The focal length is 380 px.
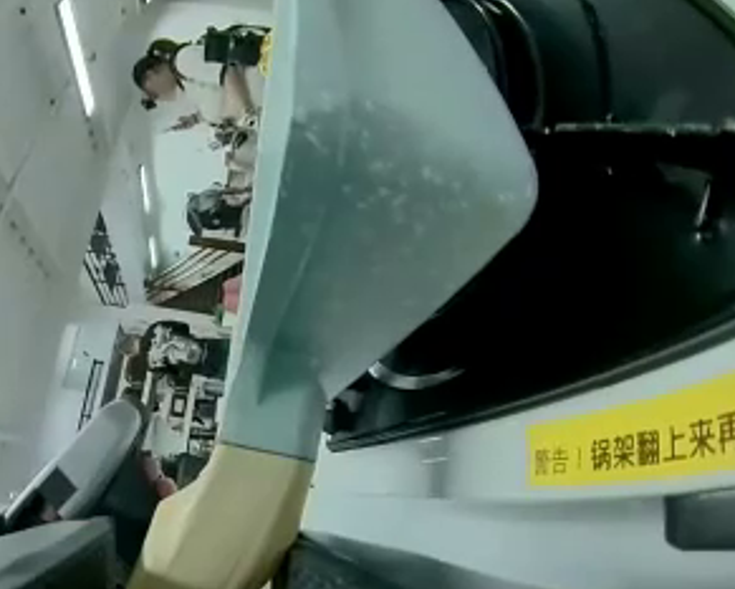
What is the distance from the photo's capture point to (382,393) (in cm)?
17.9

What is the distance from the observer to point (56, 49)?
105.36 inches

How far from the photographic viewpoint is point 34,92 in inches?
95.70

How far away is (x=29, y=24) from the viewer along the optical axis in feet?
6.93

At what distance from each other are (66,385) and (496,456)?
13.855 ft

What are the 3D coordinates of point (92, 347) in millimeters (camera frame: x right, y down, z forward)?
(-2719, 498, 3125)

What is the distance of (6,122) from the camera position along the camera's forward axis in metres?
2.09

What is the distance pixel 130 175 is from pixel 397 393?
4.77 m

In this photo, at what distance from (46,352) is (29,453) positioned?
1164 millimetres

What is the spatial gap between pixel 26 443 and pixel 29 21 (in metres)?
4.14

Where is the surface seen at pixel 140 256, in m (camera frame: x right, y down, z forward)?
(-2.645, -0.532, 4.023)

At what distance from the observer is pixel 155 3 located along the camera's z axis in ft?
13.29

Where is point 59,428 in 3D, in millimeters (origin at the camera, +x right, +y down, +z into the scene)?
(-2994, 1349, 2798)

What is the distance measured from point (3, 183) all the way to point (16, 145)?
54.4 cm

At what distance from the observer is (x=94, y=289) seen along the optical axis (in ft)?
12.34

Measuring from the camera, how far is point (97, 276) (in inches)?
148.19

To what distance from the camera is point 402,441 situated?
15.4 cm
